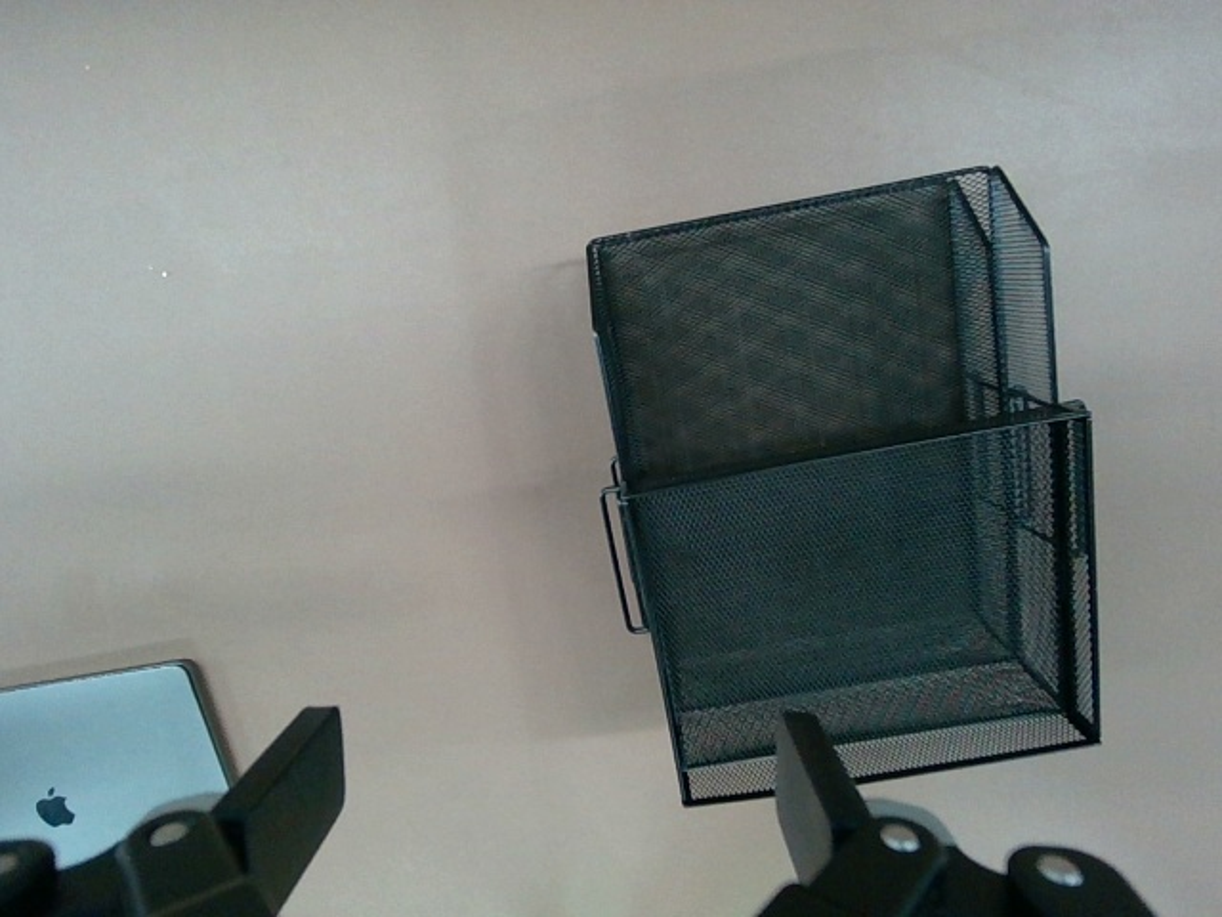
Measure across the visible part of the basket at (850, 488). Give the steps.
Actual span ~ 37.0 cm
Edges: (801, 202), (899, 774)
Span in the image = sqrt((899 - 801)**2 + (774 - 202)**2) = 580 px
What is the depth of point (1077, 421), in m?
0.382
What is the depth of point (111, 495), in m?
0.559
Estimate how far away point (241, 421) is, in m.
0.543
